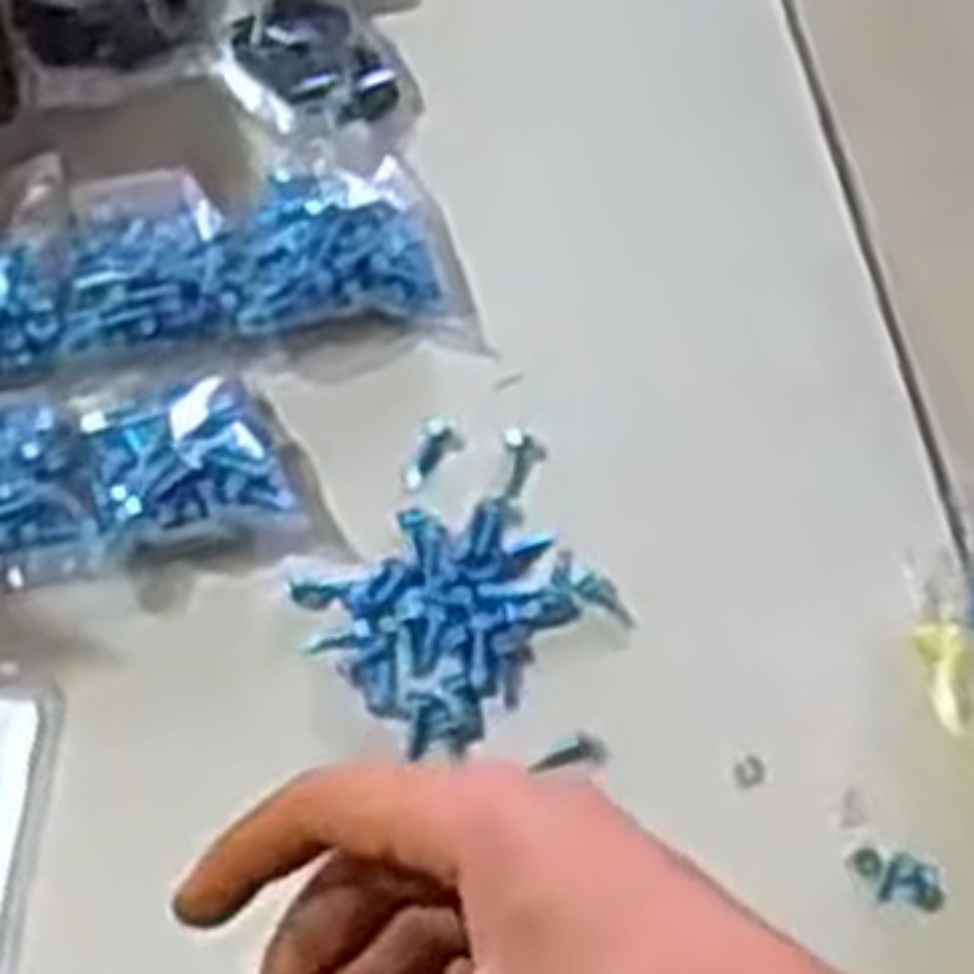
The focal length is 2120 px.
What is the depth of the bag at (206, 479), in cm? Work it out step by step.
Edge pixels: (89, 493), (284, 447)
Actual size ≈ 6.4 cm
Size in the image = √((284 − 89)² + (493 − 447)²) = 200 px
Distance = focal length × actual size / size in the image = 2120 × 6.4 / 200 = 67.8 cm
